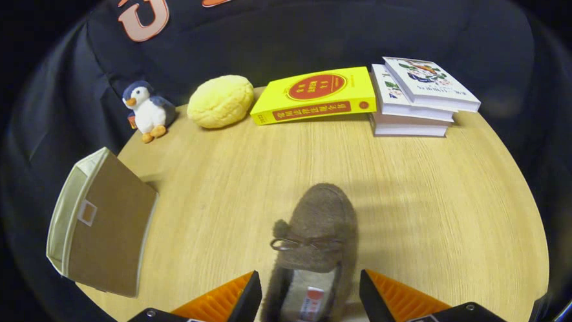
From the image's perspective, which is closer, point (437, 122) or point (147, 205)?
point (437, 122)

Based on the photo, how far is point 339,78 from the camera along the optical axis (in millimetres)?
442

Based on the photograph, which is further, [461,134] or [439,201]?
[461,134]

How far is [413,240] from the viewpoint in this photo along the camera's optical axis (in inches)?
8.65

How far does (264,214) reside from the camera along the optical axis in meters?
0.310

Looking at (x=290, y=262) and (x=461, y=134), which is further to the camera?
(x=461, y=134)

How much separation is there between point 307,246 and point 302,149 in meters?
0.231

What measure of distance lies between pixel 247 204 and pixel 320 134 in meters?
0.203

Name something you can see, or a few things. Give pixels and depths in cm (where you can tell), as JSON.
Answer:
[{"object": "yellow paper book", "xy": [313, 95], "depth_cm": 41.8}, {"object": "fuzzy brown cloth shoe", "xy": [316, 258], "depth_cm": 17.8}, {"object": "matt pale wood-grain table", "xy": [439, 206], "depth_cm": 23.9}, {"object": "beige fabric storage box", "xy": [100, 230]}]

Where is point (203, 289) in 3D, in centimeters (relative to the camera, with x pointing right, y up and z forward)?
(-12.9, -20.7, 23.8)

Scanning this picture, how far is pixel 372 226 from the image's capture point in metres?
0.251

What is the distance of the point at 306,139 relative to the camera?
15.93 inches

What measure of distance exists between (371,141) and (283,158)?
16.3 centimetres

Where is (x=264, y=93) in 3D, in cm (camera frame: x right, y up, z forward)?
(-5.6, 19.6, 51.1)

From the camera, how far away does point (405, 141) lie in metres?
0.339

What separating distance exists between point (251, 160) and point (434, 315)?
0.384m

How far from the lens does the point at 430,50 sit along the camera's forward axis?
422mm

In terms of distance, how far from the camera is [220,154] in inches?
17.23
